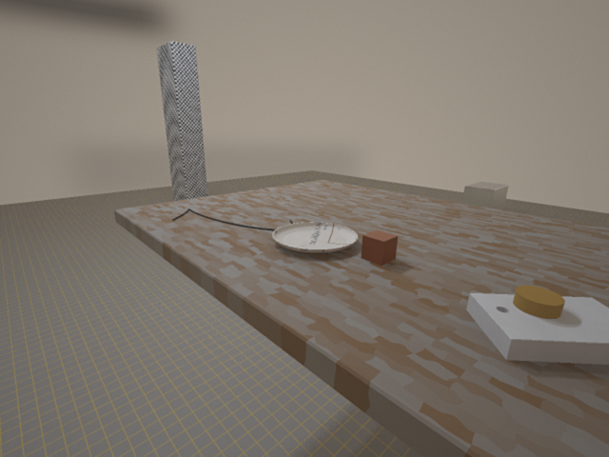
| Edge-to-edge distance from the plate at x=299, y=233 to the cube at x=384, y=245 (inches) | 0.9 |
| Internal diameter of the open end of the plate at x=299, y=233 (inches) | 5.1 |
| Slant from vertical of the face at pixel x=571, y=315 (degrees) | 90 |
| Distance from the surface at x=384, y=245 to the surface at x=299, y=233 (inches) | 6.4 |
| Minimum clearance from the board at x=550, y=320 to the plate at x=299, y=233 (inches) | 6.9 |
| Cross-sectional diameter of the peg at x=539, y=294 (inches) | 1.4 |
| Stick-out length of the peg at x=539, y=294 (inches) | 0.5 |
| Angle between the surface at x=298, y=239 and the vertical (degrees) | 90 |
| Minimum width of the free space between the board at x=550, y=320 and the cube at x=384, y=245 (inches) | 4.8 |
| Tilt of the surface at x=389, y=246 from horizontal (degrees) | 89 |
